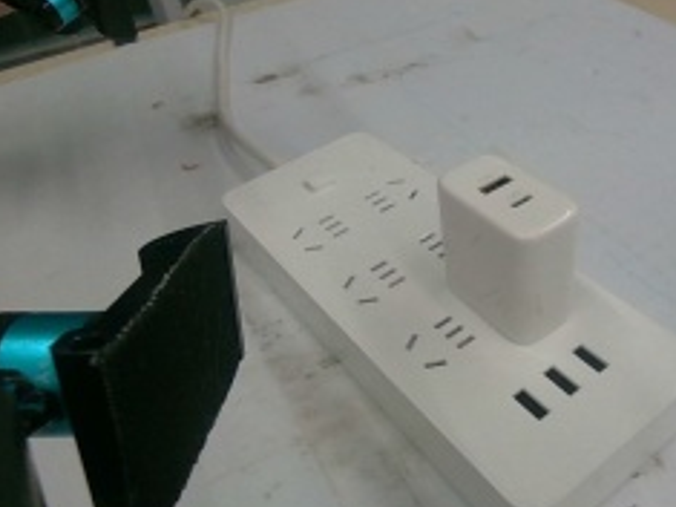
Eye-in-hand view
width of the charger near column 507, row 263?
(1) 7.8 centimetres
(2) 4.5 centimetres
2
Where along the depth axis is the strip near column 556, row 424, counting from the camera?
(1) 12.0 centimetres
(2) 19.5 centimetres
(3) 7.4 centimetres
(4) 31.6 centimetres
2
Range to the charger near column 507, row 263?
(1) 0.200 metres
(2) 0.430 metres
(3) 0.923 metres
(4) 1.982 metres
1
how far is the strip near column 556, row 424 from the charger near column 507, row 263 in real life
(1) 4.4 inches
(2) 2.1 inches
2
